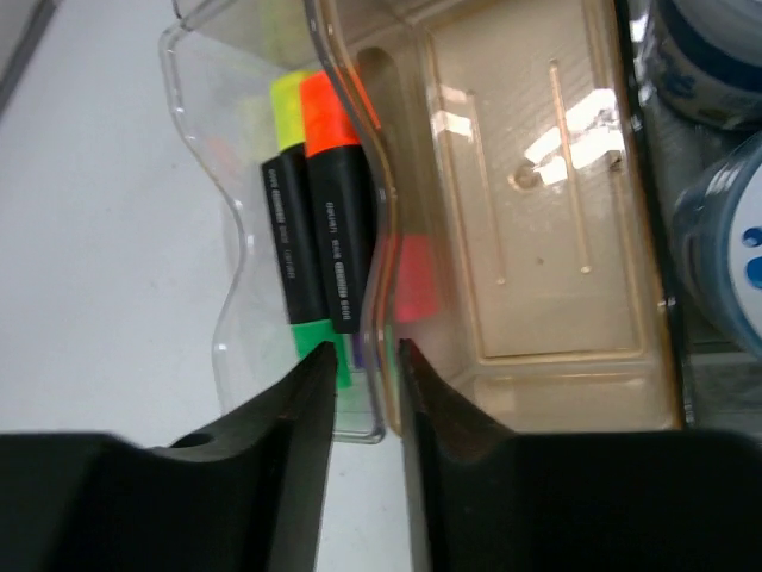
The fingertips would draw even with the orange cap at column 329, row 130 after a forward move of 3.4 inches.
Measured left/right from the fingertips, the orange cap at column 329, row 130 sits 0.6 inches to the left.
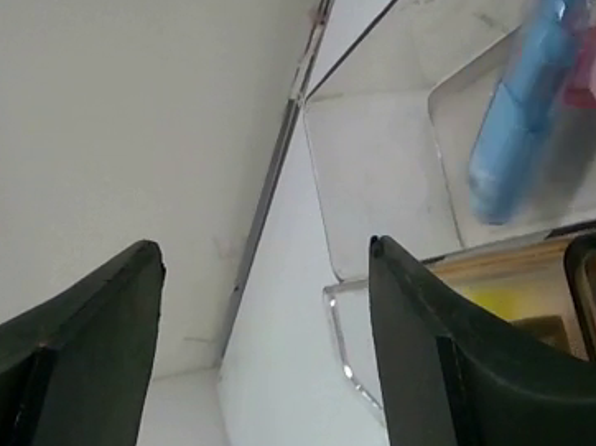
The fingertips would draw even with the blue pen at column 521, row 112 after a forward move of 2.1 inches.
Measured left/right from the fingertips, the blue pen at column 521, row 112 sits 2.9 inches to the right.
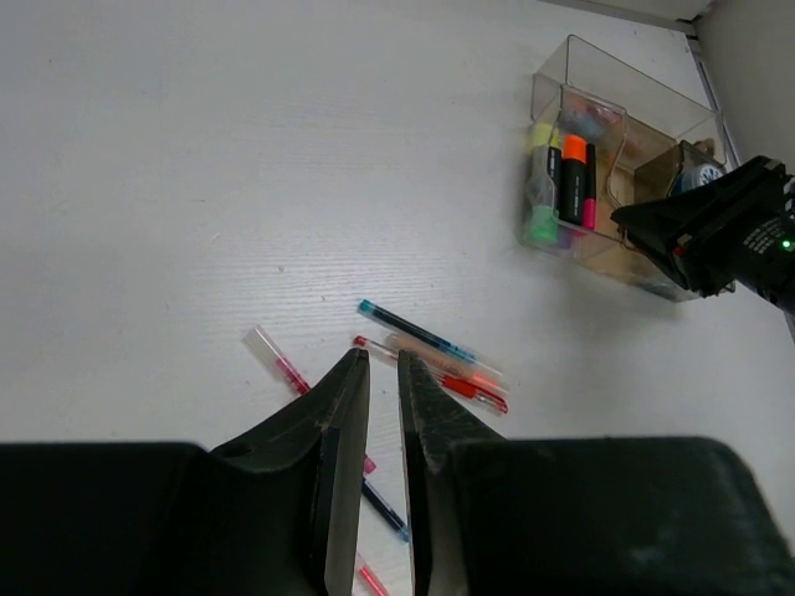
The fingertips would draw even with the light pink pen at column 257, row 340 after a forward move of 5.0 inches.
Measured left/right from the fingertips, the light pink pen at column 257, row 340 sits 4.0 inches to the left.
